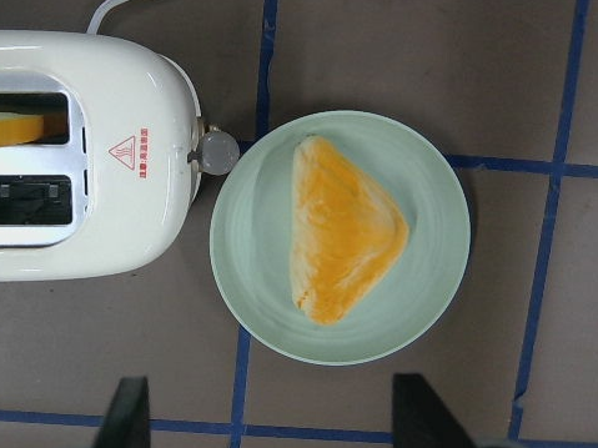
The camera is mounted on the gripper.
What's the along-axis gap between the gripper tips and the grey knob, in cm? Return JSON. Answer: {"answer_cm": 16}
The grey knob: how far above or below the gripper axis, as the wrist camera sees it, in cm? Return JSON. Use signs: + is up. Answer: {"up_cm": 7}
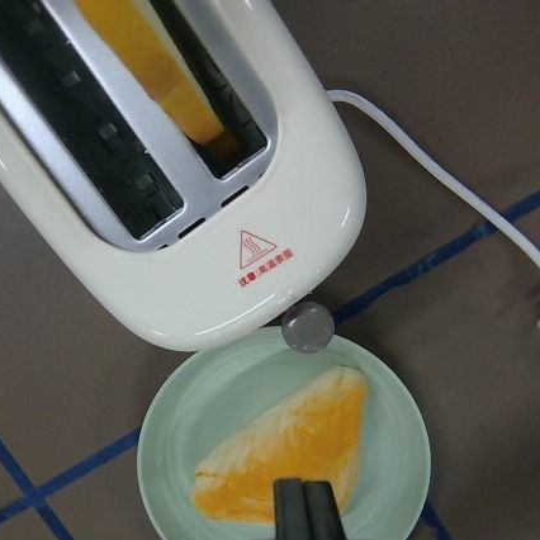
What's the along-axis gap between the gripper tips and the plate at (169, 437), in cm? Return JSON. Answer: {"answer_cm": 24}
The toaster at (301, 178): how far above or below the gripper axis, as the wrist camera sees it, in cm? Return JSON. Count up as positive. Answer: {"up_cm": 10}
